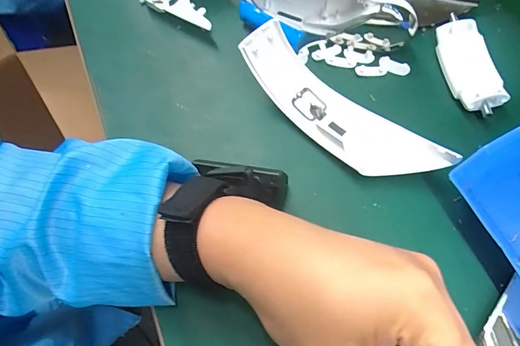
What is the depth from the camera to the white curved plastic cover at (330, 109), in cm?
28.4
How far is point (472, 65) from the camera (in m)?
0.31
